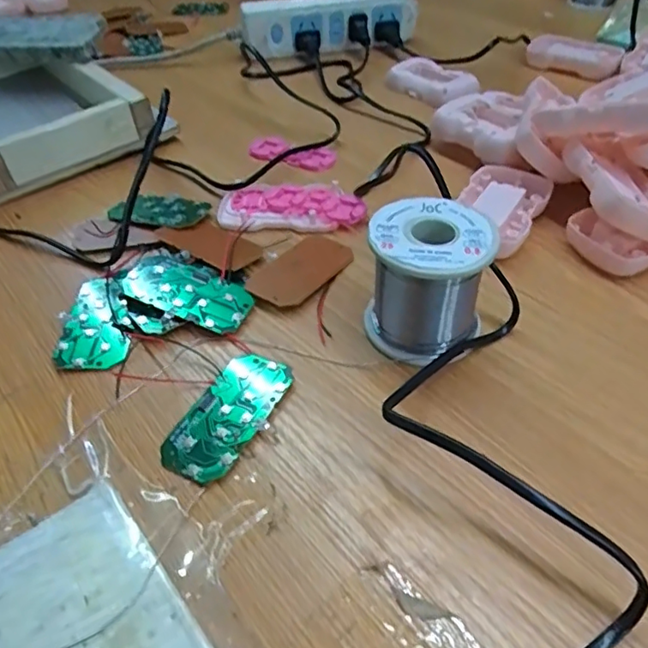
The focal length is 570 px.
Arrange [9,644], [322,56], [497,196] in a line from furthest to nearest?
[322,56] → [497,196] → [9,644]

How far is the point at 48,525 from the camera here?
23.3 cm

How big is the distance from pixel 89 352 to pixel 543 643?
0.254 meters

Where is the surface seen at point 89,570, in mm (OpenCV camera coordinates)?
(-90, 95, 218)

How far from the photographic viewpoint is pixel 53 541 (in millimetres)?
227

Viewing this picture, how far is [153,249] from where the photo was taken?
37.0 centimetres

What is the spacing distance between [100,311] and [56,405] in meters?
0.065

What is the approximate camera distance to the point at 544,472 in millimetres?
245

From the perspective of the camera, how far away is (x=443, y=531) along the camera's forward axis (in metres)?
0.230

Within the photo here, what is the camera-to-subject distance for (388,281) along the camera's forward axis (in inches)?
11.46

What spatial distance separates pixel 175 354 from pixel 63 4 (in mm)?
844

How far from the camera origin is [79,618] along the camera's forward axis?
8.09 inches

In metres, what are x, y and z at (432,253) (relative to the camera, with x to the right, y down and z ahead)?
(0.050, -0.033, 0.263)

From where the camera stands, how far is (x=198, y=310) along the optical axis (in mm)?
321

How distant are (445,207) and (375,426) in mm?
117

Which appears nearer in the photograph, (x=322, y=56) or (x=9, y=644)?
(x=9, y=644)

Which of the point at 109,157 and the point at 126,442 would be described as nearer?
the point at 126,442

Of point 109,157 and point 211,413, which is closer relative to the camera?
point 211,413

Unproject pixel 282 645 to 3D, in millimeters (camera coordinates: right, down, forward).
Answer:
(-15, 115, 202)

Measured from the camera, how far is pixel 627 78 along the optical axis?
41.9 centimetres

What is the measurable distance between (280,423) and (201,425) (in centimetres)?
3.8

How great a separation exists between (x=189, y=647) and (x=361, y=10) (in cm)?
63.1

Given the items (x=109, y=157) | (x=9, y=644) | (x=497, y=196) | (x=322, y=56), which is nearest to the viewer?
(x=9, y=644)
